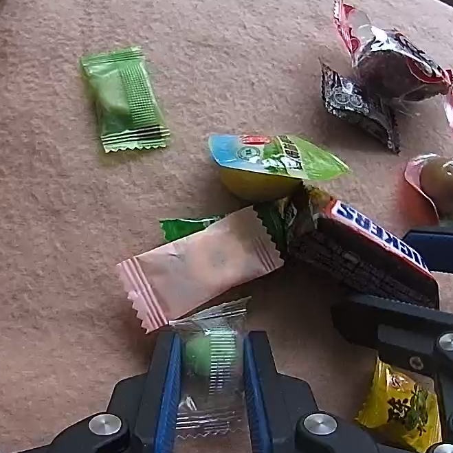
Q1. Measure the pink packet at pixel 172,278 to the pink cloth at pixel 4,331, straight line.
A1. Estimated: 53 mm.

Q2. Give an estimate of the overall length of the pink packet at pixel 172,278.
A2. 47 mm, roughly.

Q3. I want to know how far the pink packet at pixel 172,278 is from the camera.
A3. 123 mm, roughly.

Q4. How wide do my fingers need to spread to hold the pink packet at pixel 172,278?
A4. Probably around 20 mm.

